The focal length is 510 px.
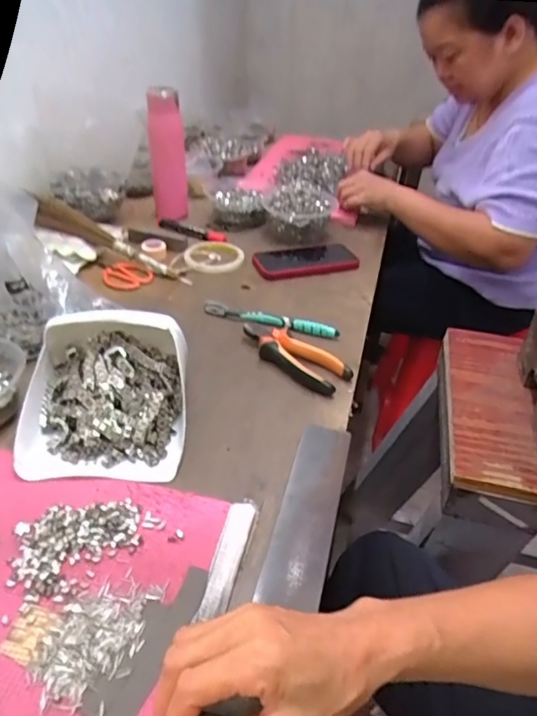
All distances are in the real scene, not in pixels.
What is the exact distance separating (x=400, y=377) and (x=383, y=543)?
34.77 inches

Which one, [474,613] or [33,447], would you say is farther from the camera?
[33,447]

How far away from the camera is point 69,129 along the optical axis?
2.799ft

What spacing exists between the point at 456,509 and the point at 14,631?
0.439 m

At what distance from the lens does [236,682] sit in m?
0.268

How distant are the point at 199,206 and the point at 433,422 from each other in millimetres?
594

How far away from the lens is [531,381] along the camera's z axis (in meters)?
0.664

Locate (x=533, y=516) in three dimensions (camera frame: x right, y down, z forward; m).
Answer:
(0.282, 0.169, 0.548)

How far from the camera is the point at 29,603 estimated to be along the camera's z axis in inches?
14.54

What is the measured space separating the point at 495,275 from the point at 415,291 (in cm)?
19.3

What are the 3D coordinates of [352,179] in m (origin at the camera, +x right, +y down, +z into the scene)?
(0.162, -0.342, 0.986)

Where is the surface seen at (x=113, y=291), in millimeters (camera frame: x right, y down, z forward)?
(-228, -98, 755)

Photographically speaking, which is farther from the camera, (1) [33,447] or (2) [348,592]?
(2) [348,592]

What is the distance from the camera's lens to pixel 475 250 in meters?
0.962

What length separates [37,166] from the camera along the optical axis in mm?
905

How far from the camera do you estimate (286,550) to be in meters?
0.422

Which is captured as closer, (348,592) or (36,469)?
(36,469)

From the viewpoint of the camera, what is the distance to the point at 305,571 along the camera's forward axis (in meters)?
0.407

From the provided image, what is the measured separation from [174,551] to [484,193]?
2.806 ft

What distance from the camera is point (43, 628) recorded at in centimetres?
35.7

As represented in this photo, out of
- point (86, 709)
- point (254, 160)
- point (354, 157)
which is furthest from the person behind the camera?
point (254, 160)

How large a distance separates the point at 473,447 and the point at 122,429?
382 mm

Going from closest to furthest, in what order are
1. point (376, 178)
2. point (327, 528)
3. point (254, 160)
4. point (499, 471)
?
point (327, 528) → point (499, 471) → point (376, 178) → point (254, 160)
